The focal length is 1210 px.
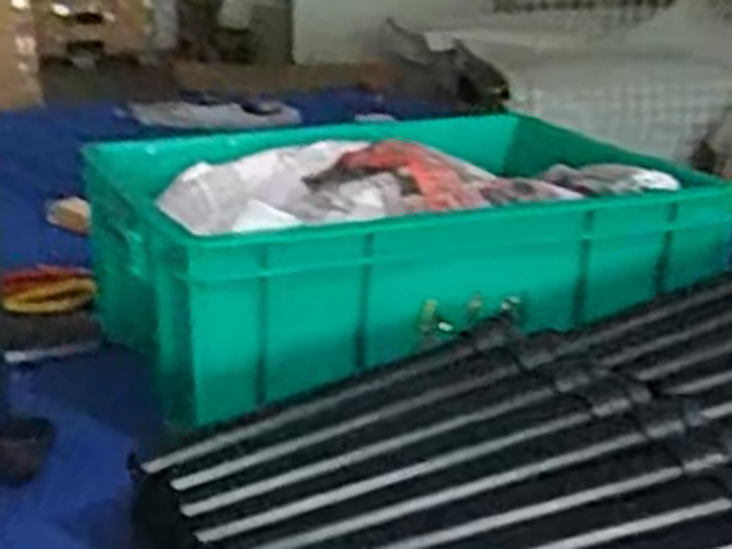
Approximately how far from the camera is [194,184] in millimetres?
923

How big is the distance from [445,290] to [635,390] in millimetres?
164

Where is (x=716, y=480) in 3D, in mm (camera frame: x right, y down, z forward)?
(155, 91, 544)

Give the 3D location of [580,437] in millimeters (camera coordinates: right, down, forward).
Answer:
(103, 79, 591)

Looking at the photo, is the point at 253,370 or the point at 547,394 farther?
the point at 253,370

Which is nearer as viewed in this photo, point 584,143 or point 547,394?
point 547,394

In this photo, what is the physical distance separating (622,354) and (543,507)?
0.165 meters

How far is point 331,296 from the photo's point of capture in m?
0.732

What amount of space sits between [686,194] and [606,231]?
0.060 meters

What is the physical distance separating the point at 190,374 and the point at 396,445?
0.175m

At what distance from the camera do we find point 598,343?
27.16 inches

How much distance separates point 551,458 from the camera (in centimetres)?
57.4

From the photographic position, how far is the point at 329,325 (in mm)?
747

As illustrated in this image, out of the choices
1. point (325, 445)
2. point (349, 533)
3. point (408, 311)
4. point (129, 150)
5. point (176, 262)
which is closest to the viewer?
point (349, 533)

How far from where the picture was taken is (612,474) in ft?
1.821

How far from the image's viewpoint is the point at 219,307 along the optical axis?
0.698 m

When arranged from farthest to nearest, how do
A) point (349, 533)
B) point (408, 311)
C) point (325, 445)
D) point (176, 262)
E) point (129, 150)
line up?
point (129, 150) → point (408, 311) → point (176, 262) → point (325, 445) → point (349, 533)

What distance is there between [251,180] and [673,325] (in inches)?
14.14

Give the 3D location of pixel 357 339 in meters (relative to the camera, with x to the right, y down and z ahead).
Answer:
(-0.005, 0.041, 0.766)

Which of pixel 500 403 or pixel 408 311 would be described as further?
pixel 408 311

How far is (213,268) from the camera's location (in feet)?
2.256

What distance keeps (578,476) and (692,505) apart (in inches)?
2.05

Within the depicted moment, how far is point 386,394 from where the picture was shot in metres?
0.648
